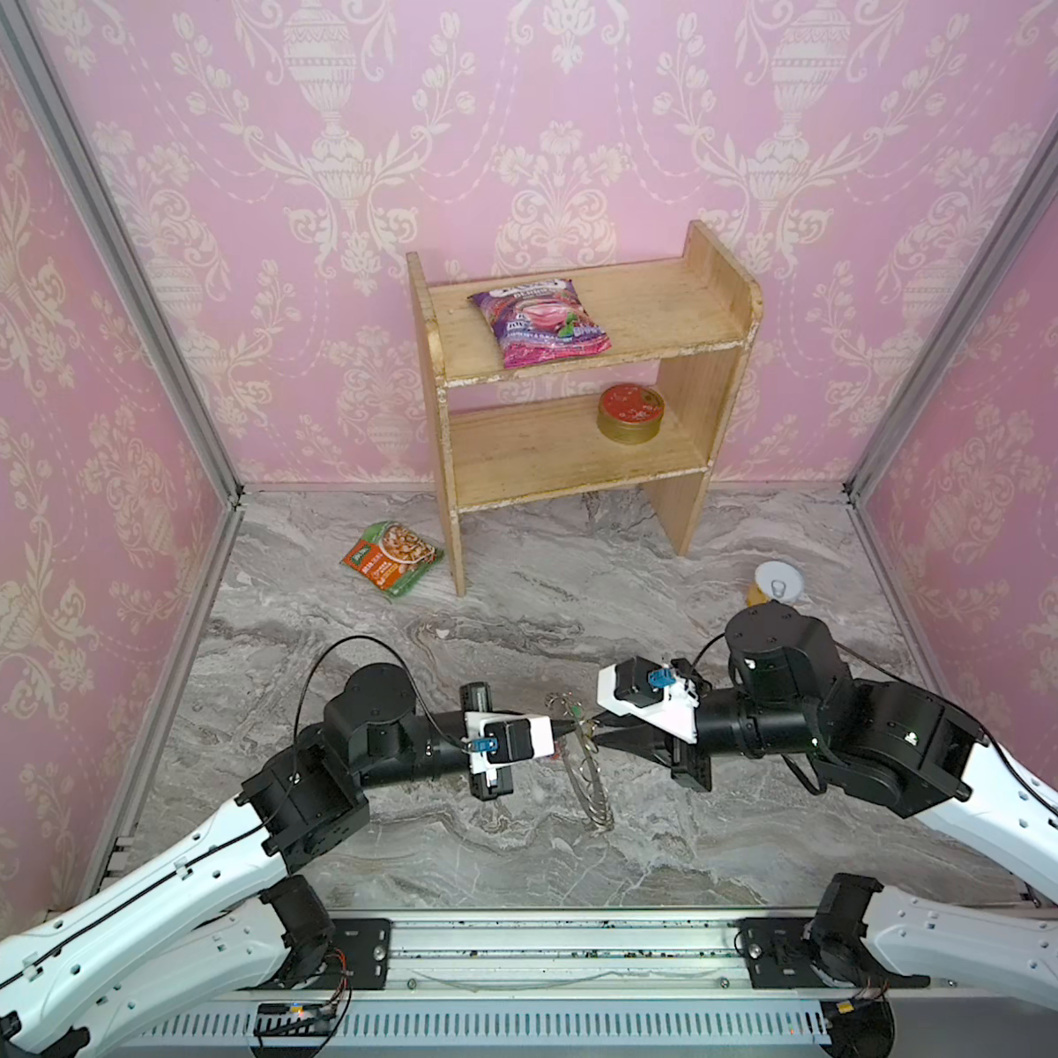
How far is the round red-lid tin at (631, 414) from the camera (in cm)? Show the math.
Opposite edges: (596, 414), (666, 414)
Real size ≈ 10.5 cm
Apparent size = 666 - 596 = 70 px
Focal length ≈ 650 px
Depth = focal length * real size / apparent size = 650 * 10.5 / 70 = 97.5 cm
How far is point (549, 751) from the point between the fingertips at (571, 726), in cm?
11.1
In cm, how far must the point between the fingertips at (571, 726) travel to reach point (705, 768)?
12.6
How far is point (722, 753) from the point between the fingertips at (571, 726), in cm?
14.3
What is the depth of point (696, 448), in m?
0.986
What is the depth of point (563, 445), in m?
1.000
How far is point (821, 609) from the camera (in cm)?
106.0
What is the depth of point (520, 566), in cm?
111.9
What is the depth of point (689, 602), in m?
1.069
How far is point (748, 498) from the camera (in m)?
1.227
